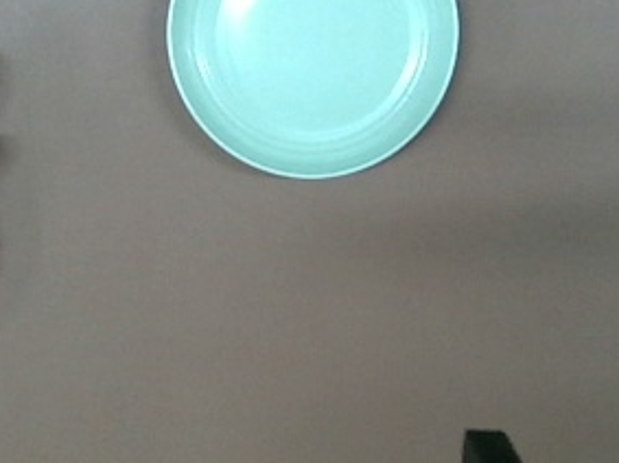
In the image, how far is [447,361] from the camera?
656 mm

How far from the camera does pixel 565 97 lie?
609 mm

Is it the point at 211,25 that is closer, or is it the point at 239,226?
the point at 211,25

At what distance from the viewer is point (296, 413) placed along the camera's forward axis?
663mm

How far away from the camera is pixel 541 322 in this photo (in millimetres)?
650

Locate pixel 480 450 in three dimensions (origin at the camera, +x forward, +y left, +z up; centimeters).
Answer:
(14.9, -2.9, -3.7)

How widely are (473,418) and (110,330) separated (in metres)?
0.284

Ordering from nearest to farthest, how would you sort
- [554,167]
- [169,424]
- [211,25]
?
[211,25], [554,167], [169,424]

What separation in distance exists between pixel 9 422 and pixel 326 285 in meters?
0.269

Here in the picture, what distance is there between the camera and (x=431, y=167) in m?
0.618

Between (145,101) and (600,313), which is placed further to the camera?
(600,313)

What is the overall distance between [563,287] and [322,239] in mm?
182

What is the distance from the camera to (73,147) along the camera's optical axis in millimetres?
607

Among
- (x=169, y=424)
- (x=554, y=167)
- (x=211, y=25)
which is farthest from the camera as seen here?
(x=169, y=424)

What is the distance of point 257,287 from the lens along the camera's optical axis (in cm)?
63.7

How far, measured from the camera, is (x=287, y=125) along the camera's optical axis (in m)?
0.600

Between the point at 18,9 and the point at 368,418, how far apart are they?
0.400 metres

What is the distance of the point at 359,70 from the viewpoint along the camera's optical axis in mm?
593

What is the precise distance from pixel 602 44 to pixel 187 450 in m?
0.433

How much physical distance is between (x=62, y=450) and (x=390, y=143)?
1.143 ft

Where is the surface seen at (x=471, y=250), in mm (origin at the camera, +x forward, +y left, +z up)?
(634, -118, -13)

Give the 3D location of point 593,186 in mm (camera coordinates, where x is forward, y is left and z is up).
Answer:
(625, -206, 33)

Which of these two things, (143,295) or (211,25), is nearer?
(211,25)
